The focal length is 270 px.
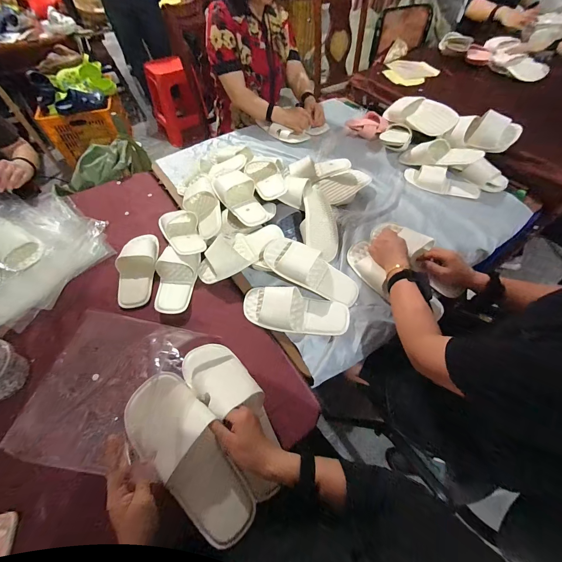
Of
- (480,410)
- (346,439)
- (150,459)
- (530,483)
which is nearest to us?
(150,459)

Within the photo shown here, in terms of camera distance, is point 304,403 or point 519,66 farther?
point 519,66

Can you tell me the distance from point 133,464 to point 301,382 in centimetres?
31.6

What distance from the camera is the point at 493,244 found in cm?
72.2

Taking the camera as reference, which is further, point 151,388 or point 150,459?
point 151,388

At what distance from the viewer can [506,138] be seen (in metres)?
0.813

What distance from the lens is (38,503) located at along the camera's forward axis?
0.425 m

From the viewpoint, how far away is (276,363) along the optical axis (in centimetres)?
58.3

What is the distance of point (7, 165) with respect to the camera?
770mm

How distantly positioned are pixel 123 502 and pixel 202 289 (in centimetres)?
41.6

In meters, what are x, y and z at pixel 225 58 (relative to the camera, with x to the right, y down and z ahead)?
(-0.202, -0.809, 0.969)

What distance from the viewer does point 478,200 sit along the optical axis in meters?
0.805

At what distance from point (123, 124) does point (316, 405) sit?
7.524 ft

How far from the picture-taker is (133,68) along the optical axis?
2033 mm

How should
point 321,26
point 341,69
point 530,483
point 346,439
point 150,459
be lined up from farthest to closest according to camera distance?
point 341,69 > point 321,26 > point 346,439 > point 530,483 > point 150,459

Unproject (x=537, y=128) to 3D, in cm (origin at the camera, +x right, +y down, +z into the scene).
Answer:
(98.0, -58.0, 102.7)

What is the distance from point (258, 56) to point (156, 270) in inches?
35.95

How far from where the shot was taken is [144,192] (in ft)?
2.858

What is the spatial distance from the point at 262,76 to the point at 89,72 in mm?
1274

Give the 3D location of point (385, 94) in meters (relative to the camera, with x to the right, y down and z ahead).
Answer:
(0.427, -0.761, 1.097)

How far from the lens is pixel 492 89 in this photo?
1099 mm

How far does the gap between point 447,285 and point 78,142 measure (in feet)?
6.996

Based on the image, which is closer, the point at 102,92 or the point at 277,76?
the point at 277,76
